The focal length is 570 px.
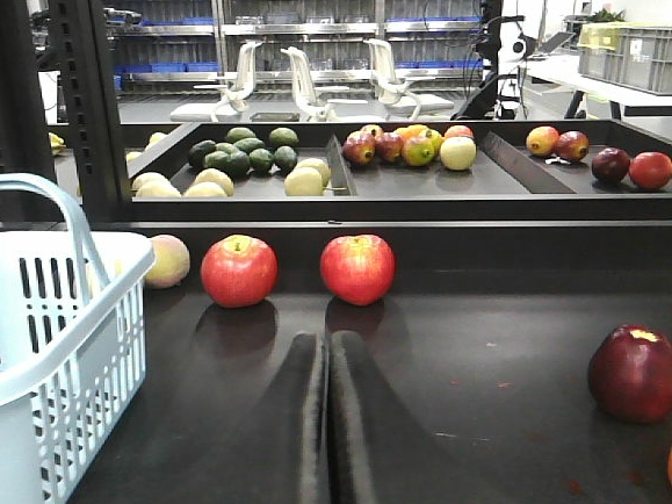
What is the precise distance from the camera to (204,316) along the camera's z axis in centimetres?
73.0

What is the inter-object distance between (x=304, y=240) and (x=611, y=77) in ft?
6.554

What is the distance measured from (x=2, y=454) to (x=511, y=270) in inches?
26.86

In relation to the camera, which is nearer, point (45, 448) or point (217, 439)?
point (45, 448)

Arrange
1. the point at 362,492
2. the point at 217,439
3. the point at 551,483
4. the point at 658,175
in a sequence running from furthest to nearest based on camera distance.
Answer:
1. the point at 658,175
2. the point at 217,439
3. the point at 551,483
4. the point at 362,492

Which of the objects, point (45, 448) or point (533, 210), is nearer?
point (45, 448)

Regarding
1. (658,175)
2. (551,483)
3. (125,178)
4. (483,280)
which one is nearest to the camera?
(551,483)

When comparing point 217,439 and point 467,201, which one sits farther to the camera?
point 467,201

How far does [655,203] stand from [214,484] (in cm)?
100.7

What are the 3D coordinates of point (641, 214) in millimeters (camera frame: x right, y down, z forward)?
(486, -61, 931)

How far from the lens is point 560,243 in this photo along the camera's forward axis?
33.01 inches

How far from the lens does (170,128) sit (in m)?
1.602

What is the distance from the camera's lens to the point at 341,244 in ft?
2.436

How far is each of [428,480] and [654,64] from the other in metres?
2.335

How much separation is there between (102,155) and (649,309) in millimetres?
774

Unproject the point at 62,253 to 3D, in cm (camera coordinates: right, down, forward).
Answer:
(-27.6, 0.2, 57.7)

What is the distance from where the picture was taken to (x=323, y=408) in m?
0.090

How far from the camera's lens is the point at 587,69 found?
2505 millimetres

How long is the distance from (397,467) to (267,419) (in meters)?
0.021

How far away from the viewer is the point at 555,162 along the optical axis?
1417 millimetres

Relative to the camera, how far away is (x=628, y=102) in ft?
6.433

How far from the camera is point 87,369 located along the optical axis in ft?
1.489

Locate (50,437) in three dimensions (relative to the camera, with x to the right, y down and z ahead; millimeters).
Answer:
(-200, 130, 407)
